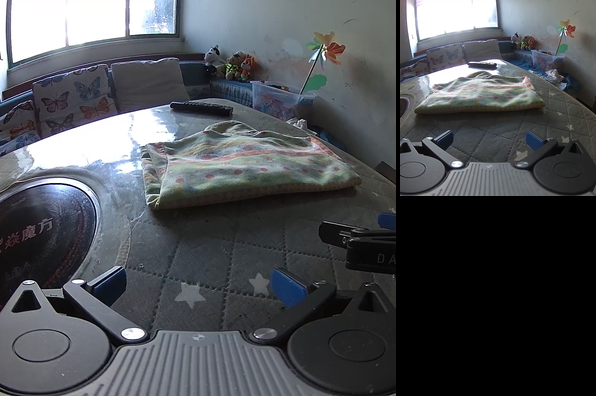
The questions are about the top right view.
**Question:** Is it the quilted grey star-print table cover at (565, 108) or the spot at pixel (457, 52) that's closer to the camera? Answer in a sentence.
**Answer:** Depth-wise, of the quilted grey star-print table cover at (565, 108) and the spot at pixel (457, 52), the nearer is the quilted grey star-print table cover at (565, 108).

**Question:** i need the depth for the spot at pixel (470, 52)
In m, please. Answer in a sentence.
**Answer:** Measured from the camera, the spot at pixel (470, 52) is 1.688 metres away.

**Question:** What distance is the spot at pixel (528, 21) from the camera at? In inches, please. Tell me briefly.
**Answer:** The depth of the spot at pixel (528, 21) is 63.6 inches.

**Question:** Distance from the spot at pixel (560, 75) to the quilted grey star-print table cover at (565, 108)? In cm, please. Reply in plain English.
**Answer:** Straight-line distance, the quilted grey star-print table cover at (565, 108) to the spot at pixel (560, 75): 107.3 centimetres.

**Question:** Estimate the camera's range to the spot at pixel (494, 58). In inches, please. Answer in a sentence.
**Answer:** The camera is separated from the spot at pixel (494, 58) by 71.0 inches.

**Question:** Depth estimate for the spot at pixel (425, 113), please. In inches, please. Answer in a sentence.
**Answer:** Seen from the camera, the spot at pixel (425, 113) lies at a depth of 9.3 inches.

